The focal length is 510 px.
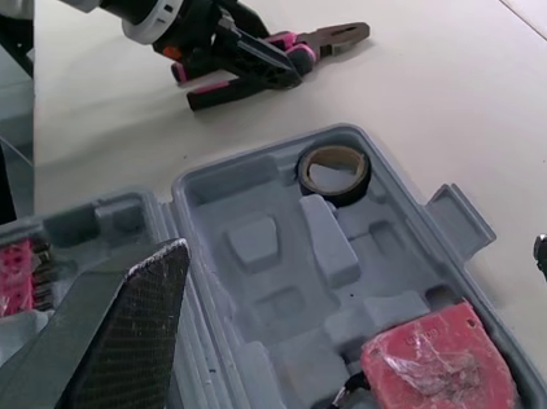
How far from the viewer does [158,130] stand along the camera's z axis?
0.359m

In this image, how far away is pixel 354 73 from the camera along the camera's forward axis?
0.376m

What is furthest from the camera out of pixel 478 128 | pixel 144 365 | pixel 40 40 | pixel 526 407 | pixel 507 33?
pixel 40 40

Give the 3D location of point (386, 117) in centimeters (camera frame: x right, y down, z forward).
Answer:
(7.7, -5.9, 33.8)

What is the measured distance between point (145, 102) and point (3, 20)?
0.772m

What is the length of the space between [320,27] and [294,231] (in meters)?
0.215

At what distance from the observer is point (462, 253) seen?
0.241m

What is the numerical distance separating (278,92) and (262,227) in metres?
0.129

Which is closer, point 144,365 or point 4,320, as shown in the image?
point 144,365

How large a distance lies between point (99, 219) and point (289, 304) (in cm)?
11.7

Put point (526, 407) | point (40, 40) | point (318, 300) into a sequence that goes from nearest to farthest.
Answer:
1. point (526, 407)
2. point (318, 300)
3. point (40, 40)

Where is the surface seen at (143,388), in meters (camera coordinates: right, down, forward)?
(-0.020, 0.028, 0.079)

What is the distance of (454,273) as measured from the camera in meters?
0.238

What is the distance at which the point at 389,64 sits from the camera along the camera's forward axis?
1.240 feet

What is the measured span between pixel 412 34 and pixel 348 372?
0.287 meters

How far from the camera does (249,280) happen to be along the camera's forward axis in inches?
10.41

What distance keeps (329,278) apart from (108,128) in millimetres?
205

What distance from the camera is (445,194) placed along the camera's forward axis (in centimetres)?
25.7

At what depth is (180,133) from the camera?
1.159 feet

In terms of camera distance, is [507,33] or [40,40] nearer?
[507,33]

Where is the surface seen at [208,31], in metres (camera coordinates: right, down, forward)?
(-0.043, -0.115, 0.343)

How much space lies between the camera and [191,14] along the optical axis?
330mm

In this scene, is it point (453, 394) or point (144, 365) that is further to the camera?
point (453, 394)
